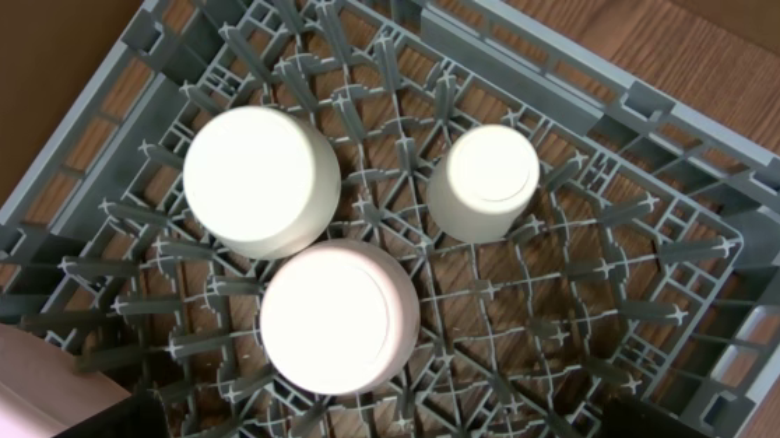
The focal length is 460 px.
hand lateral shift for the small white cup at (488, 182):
Right: 0.064 m.
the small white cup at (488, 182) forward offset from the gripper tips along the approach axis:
0.199 m.
